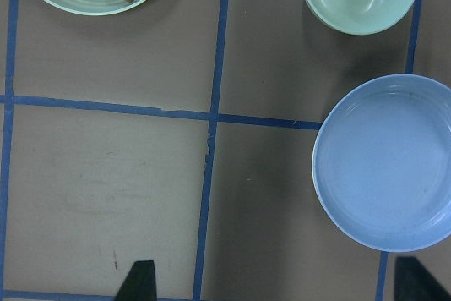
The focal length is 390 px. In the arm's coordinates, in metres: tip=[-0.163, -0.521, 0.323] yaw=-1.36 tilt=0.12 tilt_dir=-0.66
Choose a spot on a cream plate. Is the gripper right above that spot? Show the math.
Cream plate: pixel (84, 0)
Spot straight below the gripper: (229, 163)
Gap right in the image ≈ -0.165 m
Gap up in the image ≈ 0.198 m
Image right, in the arm's axes = (cos(yaw), sin(yaw)) = (cos(-1.36), sin(-1.36)) = (0.209, -0.978)
Image up, in the arm's axes = (-sin(yaw), cos(yaw)) = (0.978, 0.209)
Move = gap right * image right + gap up * image up = -0.165 * (0.209, -0.978) + 0.198 * (0.978, 0.209) = (0.159, 0.203) m
Target = tip + move = (-0.163, -0.521) + (0.159, 0.203) = (-0.004, -0.318) m
Distance to move = sqrt(0.159^2 + 0.203^2) = 0.258 m
Lined up (within 0.02 m)? 0.258 >= 0.02, so no
